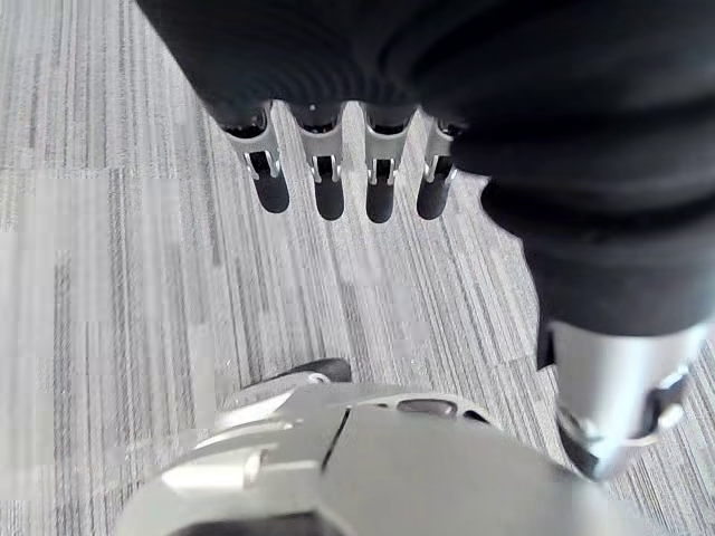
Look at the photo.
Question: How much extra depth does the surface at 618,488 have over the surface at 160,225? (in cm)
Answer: 10.5 cm.

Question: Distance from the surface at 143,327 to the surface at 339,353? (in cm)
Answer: 32.5 cm.

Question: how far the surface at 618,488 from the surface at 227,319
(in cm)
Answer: 88.8 cm.

